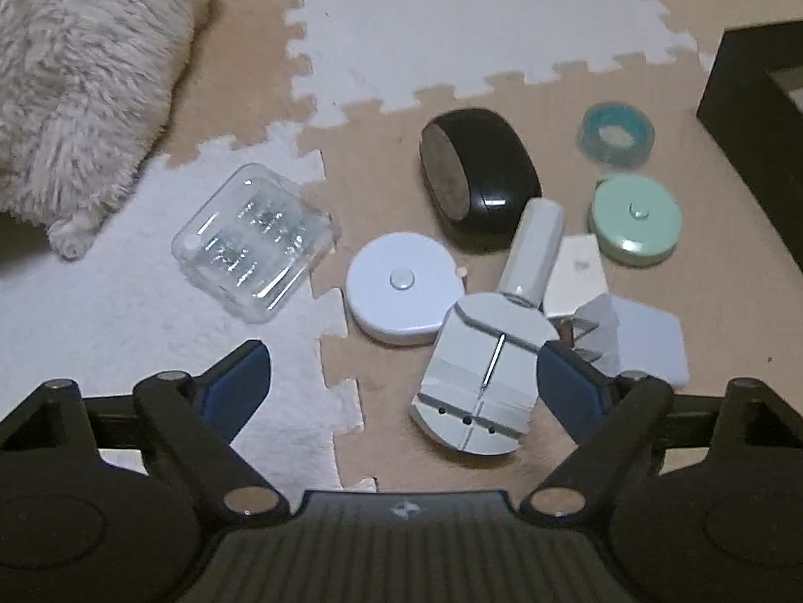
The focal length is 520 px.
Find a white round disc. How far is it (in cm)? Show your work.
Position in the image: (403, 284)
Opposite edges: (369, 334), (434, 240)
Apparent span = √((434 - 369)² + (334 - 240)²) = 114 px
True span ≈ 5.3 cm
Distance = focal length × true span / apparent span = 520 × 5.3 / 114 = 24.2 cm
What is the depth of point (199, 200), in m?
0.294
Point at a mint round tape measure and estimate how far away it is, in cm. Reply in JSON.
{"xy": [635, 218], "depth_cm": 24.0}
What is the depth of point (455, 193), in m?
0.246
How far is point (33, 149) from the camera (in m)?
0.240
